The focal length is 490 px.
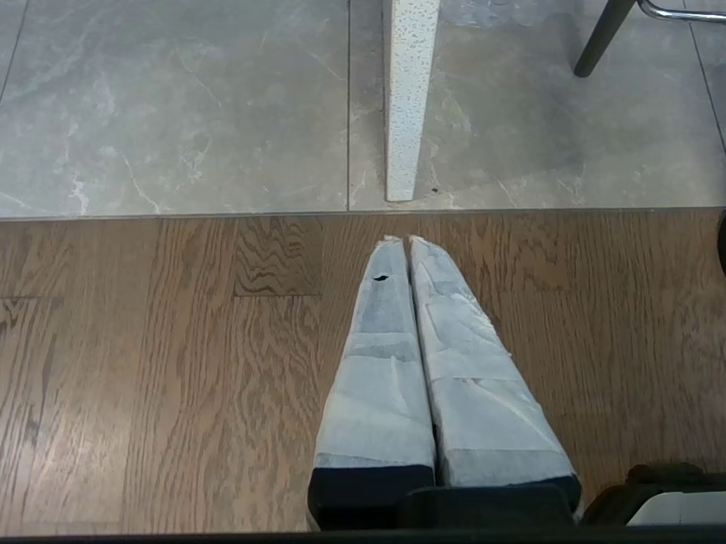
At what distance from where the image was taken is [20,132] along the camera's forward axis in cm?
84.5

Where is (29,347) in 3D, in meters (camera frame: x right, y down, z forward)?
(-0.493, 0.111, 0.717)

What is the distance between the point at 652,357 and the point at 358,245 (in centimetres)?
45.4

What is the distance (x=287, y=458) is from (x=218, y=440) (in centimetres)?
9.8

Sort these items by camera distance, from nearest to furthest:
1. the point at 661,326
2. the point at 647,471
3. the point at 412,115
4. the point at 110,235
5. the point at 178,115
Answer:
the point at 412,115 → the point at 647,471 → the point at 661,326 → the point at 110,235 → the point at 178,115

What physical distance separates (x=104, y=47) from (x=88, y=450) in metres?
0.713

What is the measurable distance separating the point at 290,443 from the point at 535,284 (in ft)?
1.388

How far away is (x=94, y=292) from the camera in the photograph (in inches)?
29.20

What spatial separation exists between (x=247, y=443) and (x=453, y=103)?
0.635 m

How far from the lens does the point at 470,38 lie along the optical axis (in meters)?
0.892

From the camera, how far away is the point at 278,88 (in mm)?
867

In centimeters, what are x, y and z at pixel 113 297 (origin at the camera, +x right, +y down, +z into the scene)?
(-37.9, 3.9, 73.8)

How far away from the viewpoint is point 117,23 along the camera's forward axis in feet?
3.047

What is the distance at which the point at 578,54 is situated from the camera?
2.866ft

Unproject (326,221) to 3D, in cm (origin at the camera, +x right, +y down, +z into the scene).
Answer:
(-5.9, -7.8, 77.6)

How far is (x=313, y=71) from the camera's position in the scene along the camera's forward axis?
878 millimetres

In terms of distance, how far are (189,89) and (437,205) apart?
0.487 m

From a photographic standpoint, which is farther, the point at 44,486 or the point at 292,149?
the point at 292,149

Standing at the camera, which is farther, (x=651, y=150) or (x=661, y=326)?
(x=651, y=150)

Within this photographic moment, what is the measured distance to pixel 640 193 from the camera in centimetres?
77.8

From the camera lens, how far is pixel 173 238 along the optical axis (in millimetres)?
770

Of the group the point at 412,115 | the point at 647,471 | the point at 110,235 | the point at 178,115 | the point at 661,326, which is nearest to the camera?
the point at 412,115
